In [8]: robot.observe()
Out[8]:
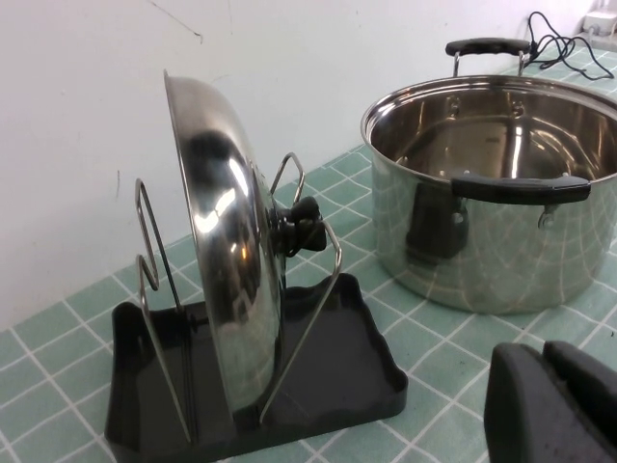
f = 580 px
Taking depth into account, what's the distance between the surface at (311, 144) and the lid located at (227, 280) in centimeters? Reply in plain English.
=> As the crow flies, the surface at (311, 144) to the lid located at (227, 280) is 45.0 cm.
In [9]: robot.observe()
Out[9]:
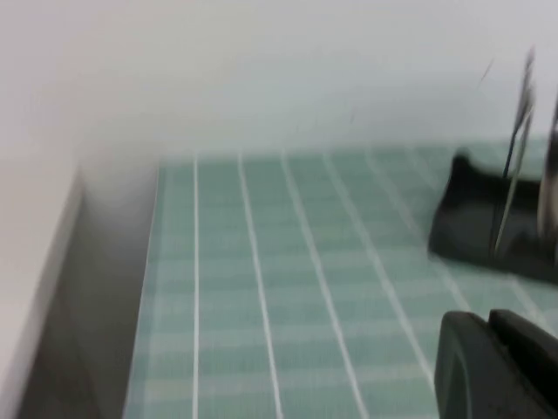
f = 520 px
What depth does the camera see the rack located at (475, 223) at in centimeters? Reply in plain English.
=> Looking through the camera, the rack located at (475, 223) is about 50.5 cm away.
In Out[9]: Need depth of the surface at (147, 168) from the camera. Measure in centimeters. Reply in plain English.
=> The estimated depth of the surface at (147, 168) from the camera is 60.6 cm.
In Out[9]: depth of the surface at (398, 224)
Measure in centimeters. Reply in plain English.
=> The camera sees the surface at (398, 224) at a depth of 49.2 cm.
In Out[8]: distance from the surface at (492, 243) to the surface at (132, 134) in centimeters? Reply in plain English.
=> The surface at (132, 134) lies at a distance from the surface at (492, 243) of about 33.4 cm.
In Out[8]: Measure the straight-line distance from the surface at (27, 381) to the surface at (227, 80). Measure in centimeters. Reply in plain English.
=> Going straight from the surface at (27, 381) to the surface at (227, 80) covers 33.4 cm.
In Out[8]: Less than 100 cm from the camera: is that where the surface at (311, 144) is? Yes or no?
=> yes
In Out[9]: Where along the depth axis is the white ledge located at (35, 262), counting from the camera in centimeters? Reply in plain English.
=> The white ledge located at (35, 262) lies at roughly 46.5 cm from the camera.
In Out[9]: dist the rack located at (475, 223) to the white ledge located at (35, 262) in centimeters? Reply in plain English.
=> Between the rack located at (475, 223) and the white ledge located at (35, 262), the distance is 40.4 cm.
